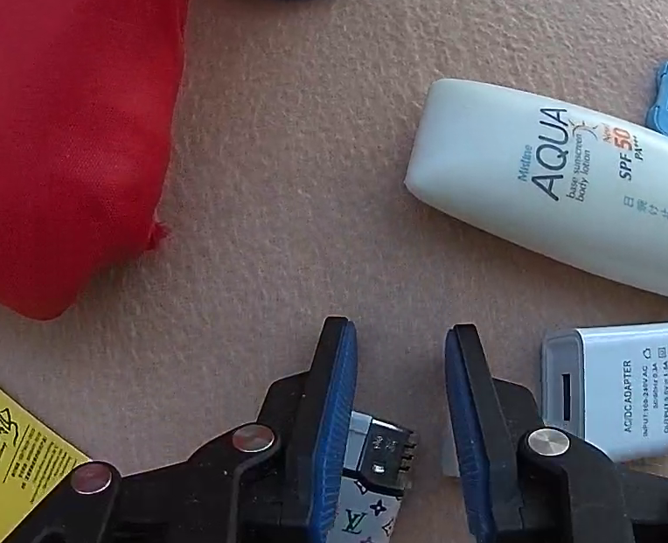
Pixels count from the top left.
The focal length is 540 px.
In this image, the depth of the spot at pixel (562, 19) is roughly 15 cm.
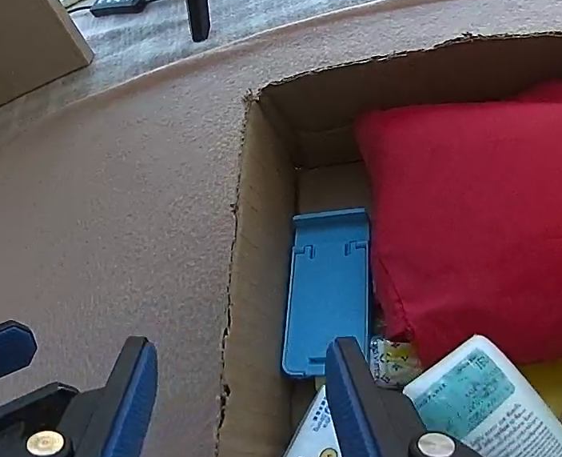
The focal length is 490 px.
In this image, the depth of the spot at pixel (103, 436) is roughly 8 cm.
